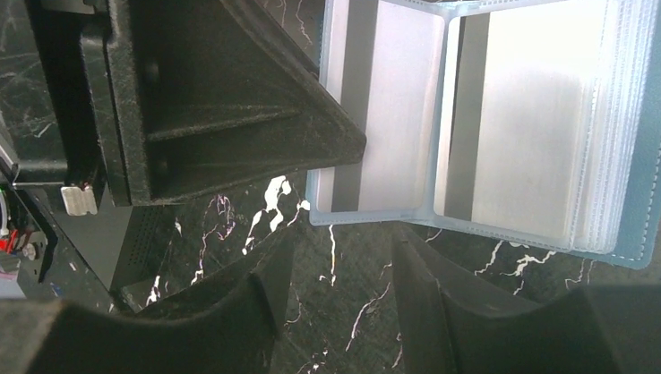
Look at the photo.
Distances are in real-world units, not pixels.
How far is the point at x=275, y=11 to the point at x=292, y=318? In the real scene, the point at x=275, y=11 and the point at x=292, y=318 are separated by 189 millimeters, point to point.
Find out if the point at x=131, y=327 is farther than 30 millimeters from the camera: Yes.
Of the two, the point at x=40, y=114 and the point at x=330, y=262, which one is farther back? Given the point at x=40, y=114 and the point at x=330, y=262, the farther one from the lens is the point at x=330, y=262.
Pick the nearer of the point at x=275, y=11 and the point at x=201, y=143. The nearer to the camera, of the point at x=275, y=11 and the point at x=201, y=143, is the point at x=201, y=143.
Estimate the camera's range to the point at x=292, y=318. The picture puts the point at x=292, y=318 at a depth of 247 millimeters.
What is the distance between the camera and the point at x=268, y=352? Relative to the camera, the point at x=268, y=352 sits at a depth of 103 millimeters.
